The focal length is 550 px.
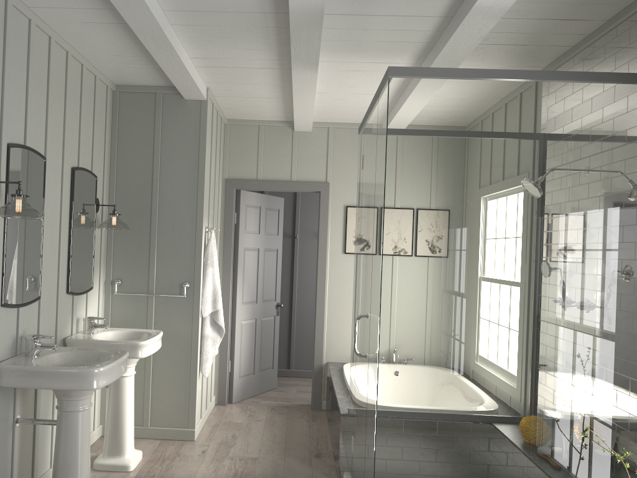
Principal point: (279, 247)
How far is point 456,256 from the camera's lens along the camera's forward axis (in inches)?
95.8

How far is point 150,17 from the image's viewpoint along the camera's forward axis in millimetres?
2800

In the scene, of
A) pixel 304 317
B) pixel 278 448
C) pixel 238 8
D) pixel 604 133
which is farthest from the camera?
pixel 304 317

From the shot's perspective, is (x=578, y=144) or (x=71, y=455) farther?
(x=71, y=455)

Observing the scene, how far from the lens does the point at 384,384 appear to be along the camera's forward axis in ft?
8.01

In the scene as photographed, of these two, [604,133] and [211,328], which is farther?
[211,328]

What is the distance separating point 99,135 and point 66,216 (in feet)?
2.68

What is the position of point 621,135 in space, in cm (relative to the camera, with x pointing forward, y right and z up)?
(241, 150, 49)

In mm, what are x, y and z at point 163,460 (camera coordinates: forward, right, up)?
(3906, -827, -1514)

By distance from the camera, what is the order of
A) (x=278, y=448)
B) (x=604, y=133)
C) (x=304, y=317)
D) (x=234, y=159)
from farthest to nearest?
1. (x=304, y=317)
2. (x=234, y=159)
3. (x=278, y=448)
4. (x=604, y=133)

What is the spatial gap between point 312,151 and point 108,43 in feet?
7.76

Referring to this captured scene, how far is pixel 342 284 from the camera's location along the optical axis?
532 cm

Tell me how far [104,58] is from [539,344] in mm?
3174

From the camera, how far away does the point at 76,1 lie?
287 cm

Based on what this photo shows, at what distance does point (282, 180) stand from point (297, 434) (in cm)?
233

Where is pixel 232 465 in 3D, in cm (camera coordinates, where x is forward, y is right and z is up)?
(386, -34, -153)

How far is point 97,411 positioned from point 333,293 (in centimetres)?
236

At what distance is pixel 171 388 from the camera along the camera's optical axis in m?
4.34

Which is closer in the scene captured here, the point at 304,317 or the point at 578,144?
the point at 578,144

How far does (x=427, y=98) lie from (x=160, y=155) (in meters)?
2.50

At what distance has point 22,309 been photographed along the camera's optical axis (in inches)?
119

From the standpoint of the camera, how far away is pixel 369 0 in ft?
8.94

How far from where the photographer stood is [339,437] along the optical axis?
3.68 metres
